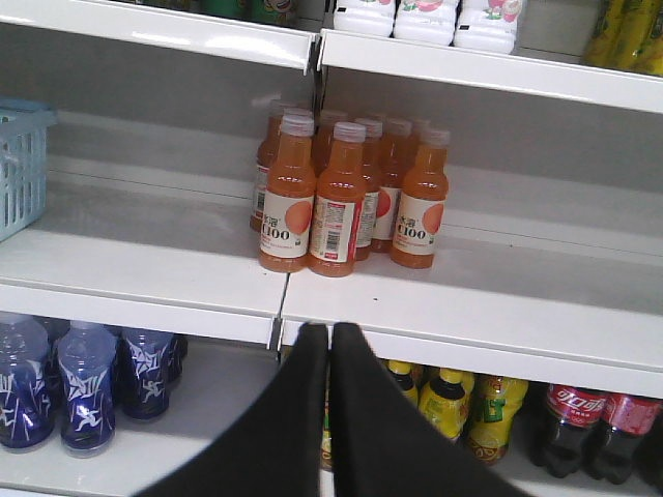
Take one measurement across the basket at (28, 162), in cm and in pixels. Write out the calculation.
Actual size ≈ 16.3 cm
Edge pixels: (28, 101), (28, 224)
Size in pixels = 224 - 101 = 123 px
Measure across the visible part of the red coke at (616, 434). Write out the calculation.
Actual size ≈ 6.4 cm
Edge pixels: (598, 426), (638, 444)
Size in pixels = √((638 - 598)² + (444 - 426)²) = 44 px
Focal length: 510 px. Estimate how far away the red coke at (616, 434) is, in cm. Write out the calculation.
Distance = focal length × actual size / size in pixels = 510 × 6.4 / 44 = 74.2 cm
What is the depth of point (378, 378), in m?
0.091
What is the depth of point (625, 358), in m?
0.590
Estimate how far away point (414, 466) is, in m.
0.064
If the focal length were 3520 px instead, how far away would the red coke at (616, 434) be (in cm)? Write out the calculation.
Distance = focal length × actual size / size in pixels = 3520 × 6.4 / 44 = 512.0 cm
